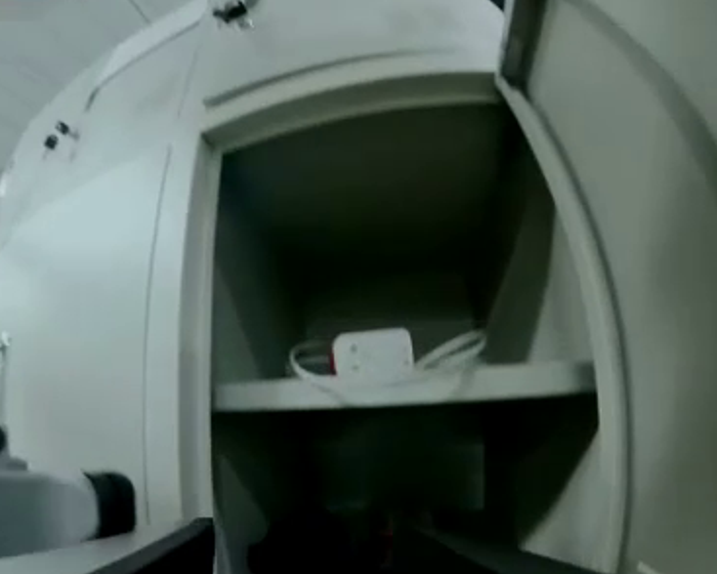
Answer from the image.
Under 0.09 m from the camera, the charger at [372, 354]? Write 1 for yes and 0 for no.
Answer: 0
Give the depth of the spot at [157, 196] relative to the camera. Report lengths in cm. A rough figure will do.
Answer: Depth: 21 cm.
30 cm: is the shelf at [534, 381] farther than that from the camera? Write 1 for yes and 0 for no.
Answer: 0
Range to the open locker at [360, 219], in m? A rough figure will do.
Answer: I'd say 0.41 m.
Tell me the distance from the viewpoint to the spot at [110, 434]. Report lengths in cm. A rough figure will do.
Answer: 14 cm or so.
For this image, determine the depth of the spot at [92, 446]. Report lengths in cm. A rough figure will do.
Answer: Roughly 14 cm.
